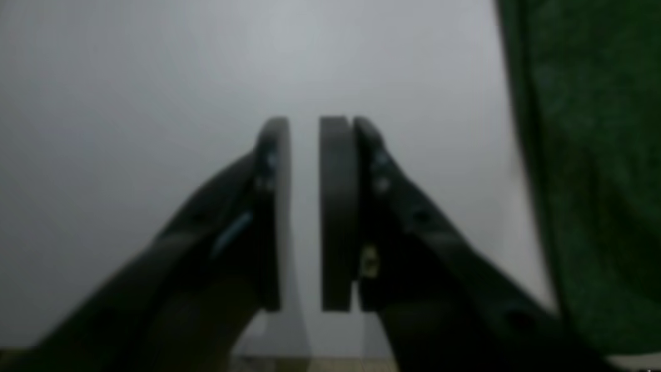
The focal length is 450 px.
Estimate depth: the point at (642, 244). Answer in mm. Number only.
181

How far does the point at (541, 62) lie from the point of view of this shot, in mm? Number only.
185

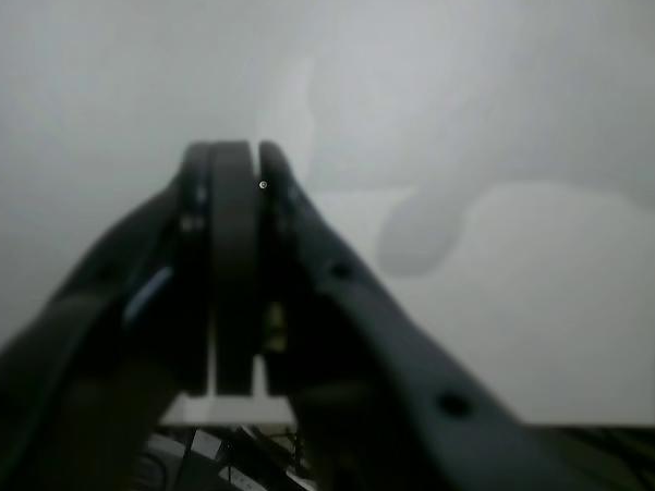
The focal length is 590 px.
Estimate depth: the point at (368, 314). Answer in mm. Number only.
77

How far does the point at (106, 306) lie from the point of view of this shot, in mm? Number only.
74

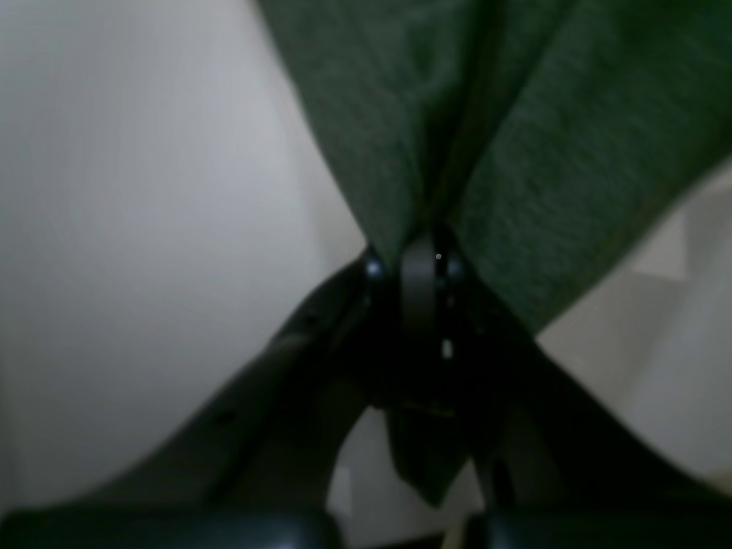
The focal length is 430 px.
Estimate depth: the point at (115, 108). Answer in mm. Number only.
221

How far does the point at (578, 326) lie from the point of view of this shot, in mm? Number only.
168

